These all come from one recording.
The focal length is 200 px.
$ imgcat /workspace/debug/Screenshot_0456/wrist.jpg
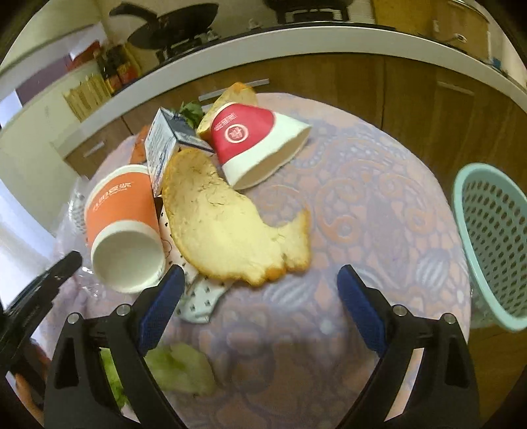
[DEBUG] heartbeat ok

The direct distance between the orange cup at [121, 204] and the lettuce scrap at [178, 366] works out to 11.0 centimeters.
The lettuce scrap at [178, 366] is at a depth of 8.2 centimeters.
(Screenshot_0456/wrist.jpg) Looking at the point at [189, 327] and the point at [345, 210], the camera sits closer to the point at [189, 327].
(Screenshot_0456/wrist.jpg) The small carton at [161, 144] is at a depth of 15.8 centimeters.
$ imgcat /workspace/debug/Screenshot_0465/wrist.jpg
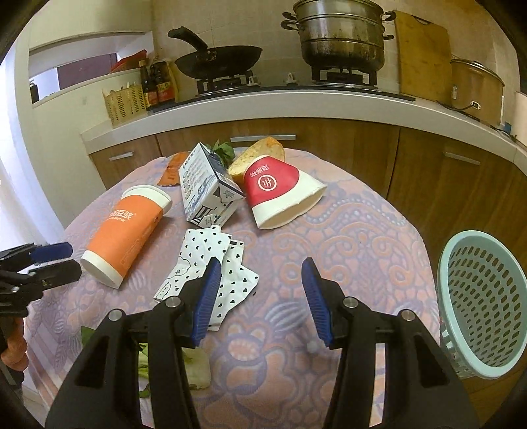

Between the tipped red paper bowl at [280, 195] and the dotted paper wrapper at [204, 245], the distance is 9.3 centimeters.
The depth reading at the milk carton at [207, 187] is 18.6 centimeters.
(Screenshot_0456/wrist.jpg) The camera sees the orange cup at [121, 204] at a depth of 11.7 centimeters.
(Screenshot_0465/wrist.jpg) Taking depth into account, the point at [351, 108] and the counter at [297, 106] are 10.6 centimeters apart.
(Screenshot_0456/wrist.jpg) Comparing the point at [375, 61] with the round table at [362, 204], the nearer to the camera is the round table at [362, 204].
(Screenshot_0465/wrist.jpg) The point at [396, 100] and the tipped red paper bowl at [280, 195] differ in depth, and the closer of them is the tipped red paper bowl at [280, 195].
